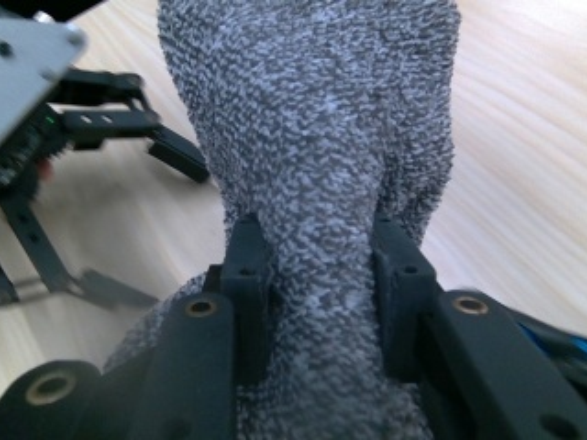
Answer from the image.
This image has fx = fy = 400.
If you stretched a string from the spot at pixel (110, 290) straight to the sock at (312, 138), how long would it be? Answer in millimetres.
153
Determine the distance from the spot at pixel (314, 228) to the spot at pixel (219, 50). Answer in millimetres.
49
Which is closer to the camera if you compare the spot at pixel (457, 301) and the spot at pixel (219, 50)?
spot at pixel (457, 301)
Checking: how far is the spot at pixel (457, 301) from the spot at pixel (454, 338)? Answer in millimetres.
10
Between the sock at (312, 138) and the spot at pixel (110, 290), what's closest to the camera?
sock at (312, 138)
